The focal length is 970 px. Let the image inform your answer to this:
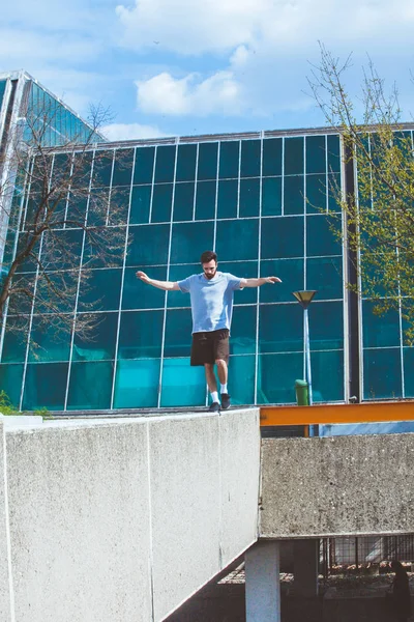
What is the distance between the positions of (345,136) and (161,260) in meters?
12.1

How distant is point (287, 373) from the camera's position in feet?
86.0

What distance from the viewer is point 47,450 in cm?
414

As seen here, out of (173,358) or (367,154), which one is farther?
(173,358)

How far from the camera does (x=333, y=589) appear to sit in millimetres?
24375

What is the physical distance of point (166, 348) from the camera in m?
27.1

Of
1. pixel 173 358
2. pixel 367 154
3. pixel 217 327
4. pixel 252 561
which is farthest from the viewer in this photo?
pixel 173 358

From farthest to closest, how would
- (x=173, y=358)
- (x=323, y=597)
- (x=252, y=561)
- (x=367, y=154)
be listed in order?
(x=173, y=358) > (x=323, y=597) > (x=367, y=154) > (x=252, y=561)

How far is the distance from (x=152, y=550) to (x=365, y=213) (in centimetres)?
1214

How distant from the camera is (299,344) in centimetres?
2631

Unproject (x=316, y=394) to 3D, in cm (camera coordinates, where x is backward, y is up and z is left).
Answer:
(-2603, -224, -293)

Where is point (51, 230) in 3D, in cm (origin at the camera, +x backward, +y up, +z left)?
(-2569, 212, 412)

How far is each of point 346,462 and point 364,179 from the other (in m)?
7.21

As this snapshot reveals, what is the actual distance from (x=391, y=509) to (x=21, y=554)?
7.71 m

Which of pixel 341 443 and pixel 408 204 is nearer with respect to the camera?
pixel 341 443

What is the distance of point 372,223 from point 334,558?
14243 mm

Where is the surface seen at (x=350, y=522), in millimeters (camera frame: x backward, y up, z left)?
(-10961, -2391, -1619)

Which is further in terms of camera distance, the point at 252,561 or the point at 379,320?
the point at 379,320

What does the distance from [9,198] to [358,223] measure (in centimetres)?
1491

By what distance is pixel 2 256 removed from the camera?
29.5 m

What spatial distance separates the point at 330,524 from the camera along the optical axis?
11.0 m

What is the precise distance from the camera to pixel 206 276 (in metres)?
9.51

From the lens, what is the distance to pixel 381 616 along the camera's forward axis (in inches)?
750
